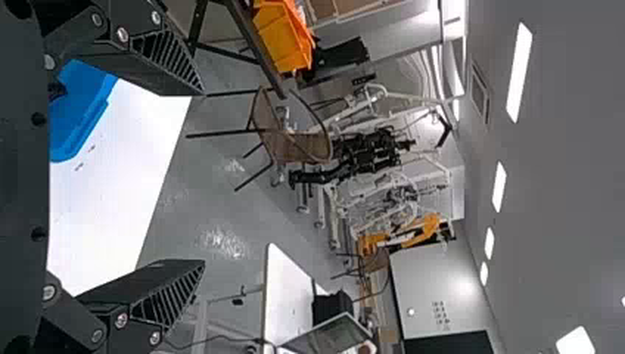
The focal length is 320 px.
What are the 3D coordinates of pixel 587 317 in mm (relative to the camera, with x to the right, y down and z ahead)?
(2976, 1571, 3507)

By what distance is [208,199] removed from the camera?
2053 mm

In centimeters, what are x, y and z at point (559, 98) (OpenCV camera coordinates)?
(225.2, -72.2, 295.3)

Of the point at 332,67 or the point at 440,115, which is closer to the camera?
the point at 440,115

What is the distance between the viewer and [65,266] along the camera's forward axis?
39.7cm

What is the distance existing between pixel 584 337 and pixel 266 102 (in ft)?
13.63

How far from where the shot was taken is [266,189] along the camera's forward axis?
2.90 meters

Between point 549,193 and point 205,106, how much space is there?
12.482ft

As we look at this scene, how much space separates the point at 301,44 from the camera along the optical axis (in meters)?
1.40

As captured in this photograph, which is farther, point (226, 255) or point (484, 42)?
point (484, 42)

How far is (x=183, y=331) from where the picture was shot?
1589 millimetres

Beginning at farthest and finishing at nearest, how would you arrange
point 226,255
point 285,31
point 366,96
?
1. point 366,96
2. point 226,255
3. point 285,31

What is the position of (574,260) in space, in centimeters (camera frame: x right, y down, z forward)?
(280.9, 92.9, 347.2)

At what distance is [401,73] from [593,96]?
2.82 metres

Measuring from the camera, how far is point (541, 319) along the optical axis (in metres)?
4.99

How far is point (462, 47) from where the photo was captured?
15.991ft

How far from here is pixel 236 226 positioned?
7.502ft

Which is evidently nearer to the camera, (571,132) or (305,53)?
(305,53)

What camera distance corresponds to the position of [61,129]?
1.245 feet

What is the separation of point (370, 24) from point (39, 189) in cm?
537.3

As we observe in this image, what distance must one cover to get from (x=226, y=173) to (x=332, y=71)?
3194 mm

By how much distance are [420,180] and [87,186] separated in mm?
6404

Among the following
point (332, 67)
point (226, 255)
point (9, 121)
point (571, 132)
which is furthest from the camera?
point (332, 67)
